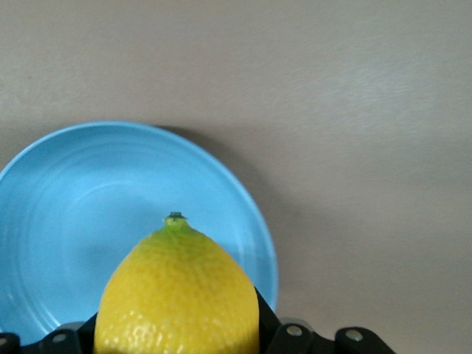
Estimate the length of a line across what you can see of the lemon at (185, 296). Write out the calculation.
Real span ≈ 5.4 cm
Edge pixels: (102, 296), (256, 296)
Apparent span = 256 − 102 = 154 px
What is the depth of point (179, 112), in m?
0.207
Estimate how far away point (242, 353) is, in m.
0.099
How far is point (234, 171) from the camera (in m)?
0.210
